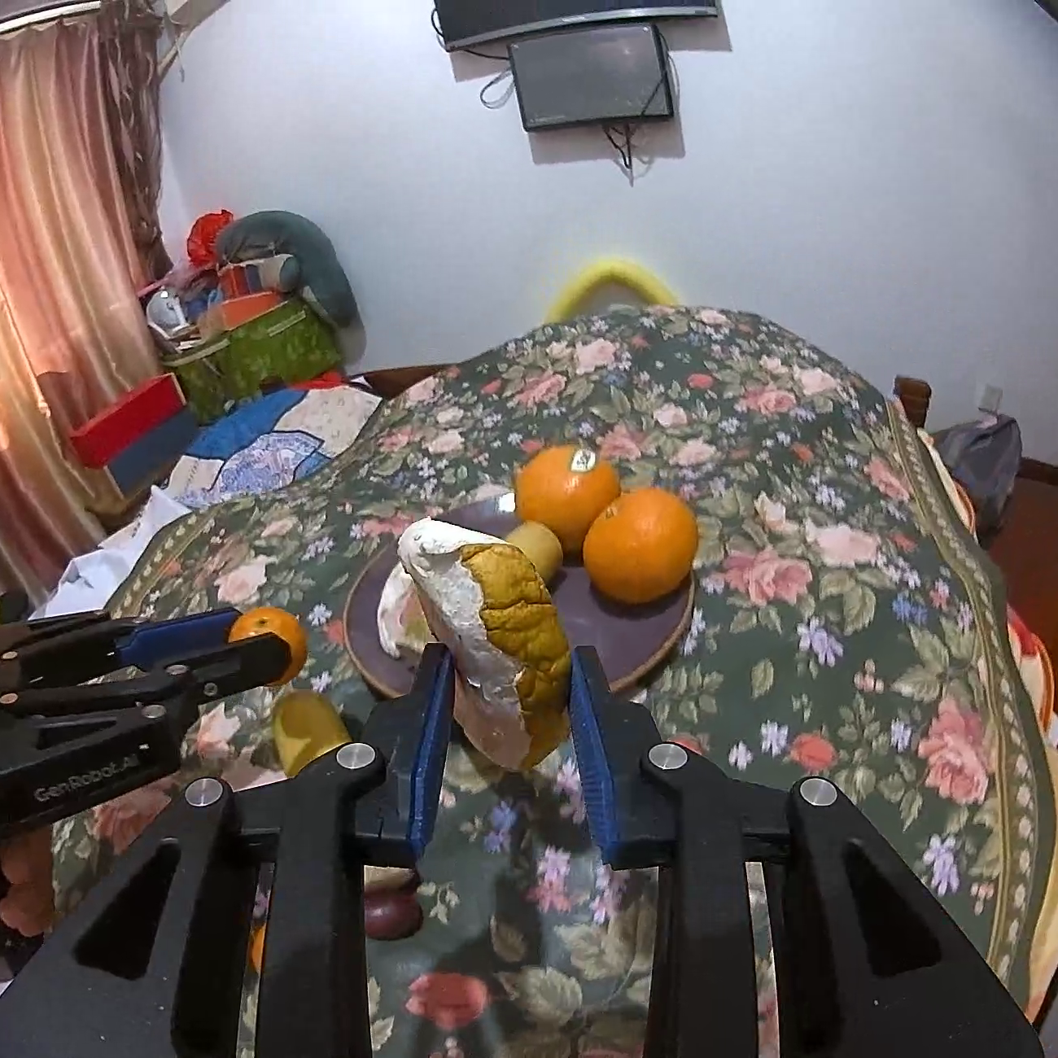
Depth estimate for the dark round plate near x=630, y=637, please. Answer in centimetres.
23.8
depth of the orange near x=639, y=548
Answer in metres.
0.238
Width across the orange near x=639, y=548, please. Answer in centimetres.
6.2
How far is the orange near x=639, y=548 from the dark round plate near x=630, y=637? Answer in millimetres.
44
